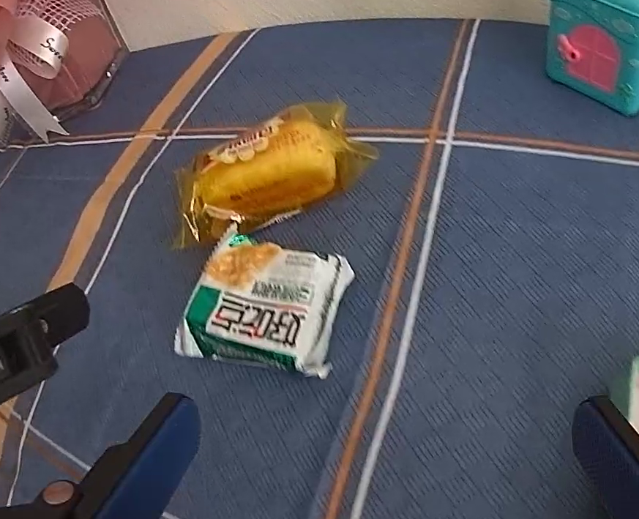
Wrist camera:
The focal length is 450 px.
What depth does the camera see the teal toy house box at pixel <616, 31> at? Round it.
About 19 cm
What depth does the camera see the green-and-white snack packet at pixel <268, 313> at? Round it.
About 19 cm
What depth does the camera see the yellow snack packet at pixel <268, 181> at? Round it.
About 22 cm
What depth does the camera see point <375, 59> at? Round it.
About 31 cm
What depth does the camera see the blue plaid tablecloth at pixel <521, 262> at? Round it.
About 19 cm
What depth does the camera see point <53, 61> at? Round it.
About 29 cm
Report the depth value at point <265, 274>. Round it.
About 20 cm
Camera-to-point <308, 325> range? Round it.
About 18 cm
